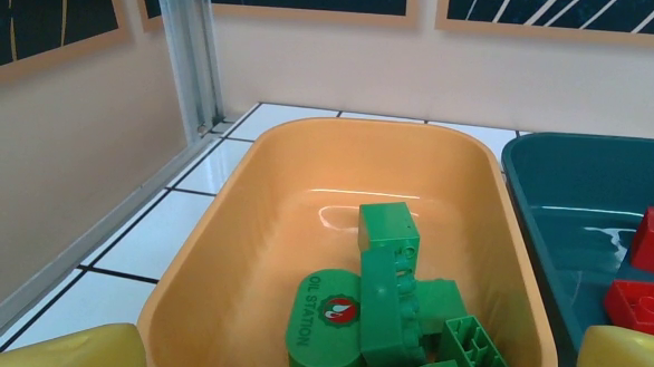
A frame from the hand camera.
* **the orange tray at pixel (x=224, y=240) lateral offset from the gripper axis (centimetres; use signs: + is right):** -7
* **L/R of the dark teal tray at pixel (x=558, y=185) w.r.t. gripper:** right
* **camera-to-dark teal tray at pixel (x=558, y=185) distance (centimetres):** 34
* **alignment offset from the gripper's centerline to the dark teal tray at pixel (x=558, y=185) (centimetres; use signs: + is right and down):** 15, 8
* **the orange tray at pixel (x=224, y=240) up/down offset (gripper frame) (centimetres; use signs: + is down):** 6
